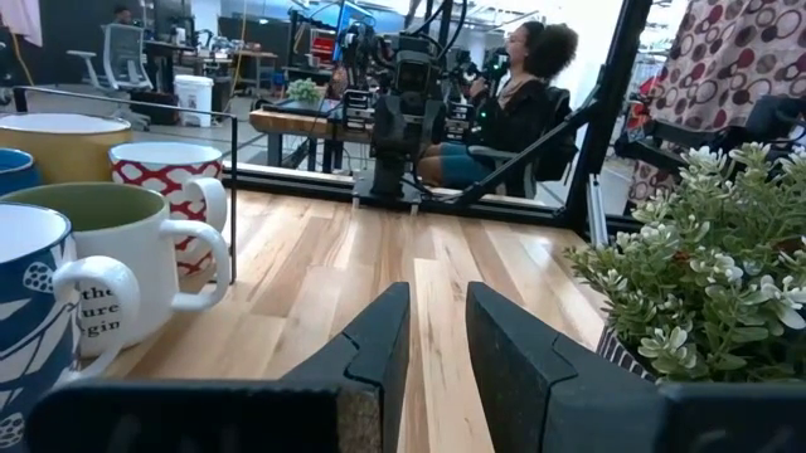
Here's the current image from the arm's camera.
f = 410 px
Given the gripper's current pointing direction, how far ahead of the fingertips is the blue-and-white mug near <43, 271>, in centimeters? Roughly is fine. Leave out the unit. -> 6
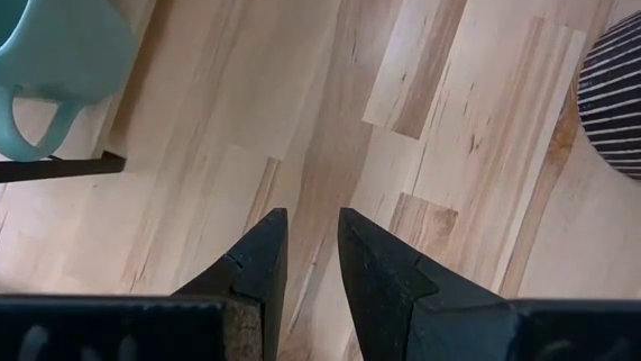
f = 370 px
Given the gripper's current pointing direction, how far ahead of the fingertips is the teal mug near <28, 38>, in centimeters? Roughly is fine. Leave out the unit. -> 6
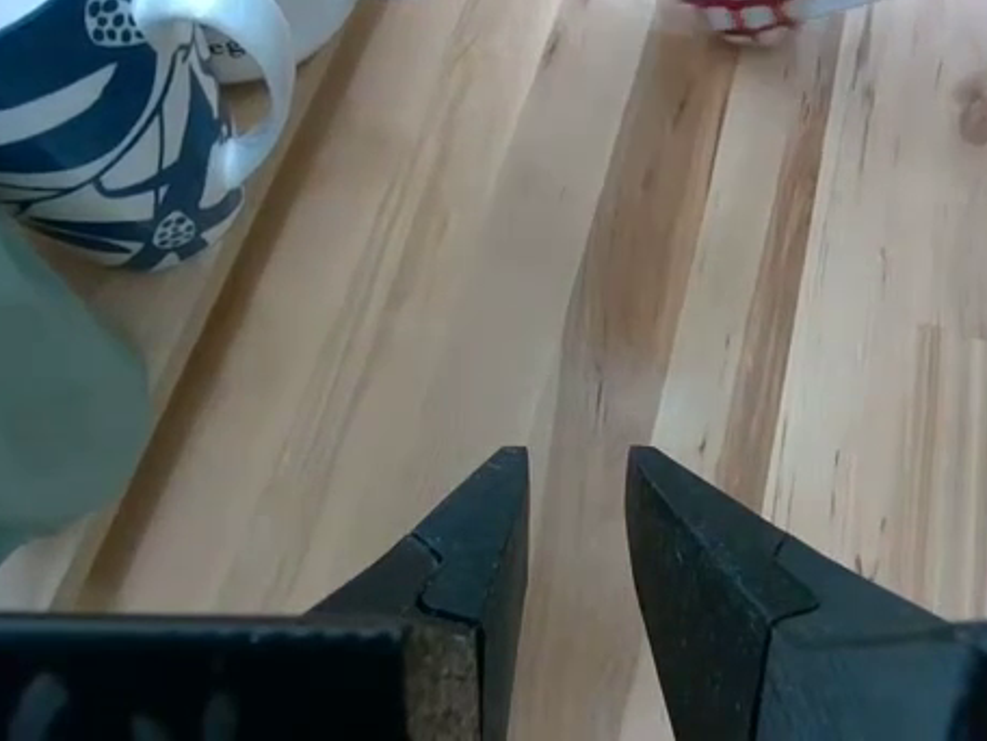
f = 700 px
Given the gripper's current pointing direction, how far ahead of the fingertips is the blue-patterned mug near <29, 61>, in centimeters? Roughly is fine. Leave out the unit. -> 6
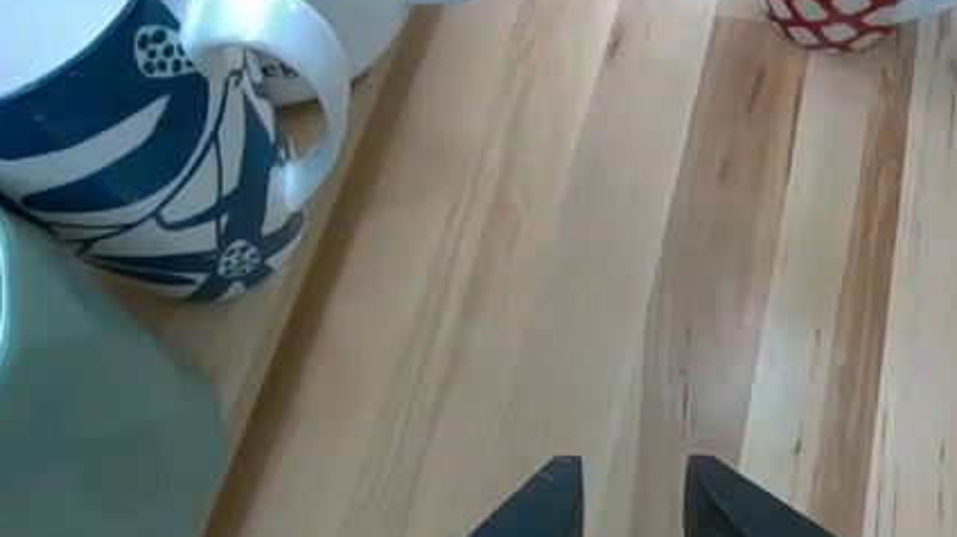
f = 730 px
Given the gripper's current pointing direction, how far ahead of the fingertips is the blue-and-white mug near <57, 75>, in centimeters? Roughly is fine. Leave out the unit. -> 6
